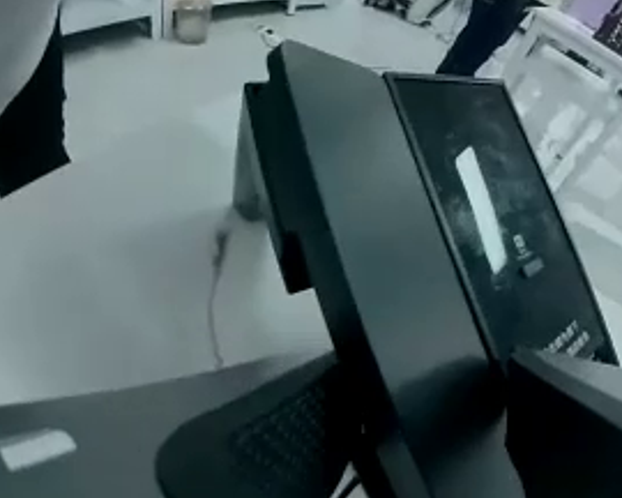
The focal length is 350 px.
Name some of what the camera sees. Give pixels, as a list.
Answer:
- long black handset [415,275]

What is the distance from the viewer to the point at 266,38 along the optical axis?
191.1 centimetres

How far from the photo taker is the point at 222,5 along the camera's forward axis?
214.2 cm

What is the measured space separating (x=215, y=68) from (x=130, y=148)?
72.0cm

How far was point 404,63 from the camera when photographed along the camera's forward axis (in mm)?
2125

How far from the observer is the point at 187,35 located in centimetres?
171.7

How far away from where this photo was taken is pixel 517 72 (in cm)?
112.3

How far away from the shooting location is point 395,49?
2.25 meters

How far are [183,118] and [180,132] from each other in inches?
3.66

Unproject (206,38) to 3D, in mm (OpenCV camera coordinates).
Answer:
(-643, -1106, 1758)

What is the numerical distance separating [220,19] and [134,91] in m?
1.00

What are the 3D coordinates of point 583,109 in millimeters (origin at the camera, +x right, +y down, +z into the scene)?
(1126, -573, 1069)

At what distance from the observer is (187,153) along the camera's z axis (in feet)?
3.83

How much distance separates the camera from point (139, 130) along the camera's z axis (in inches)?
47.95
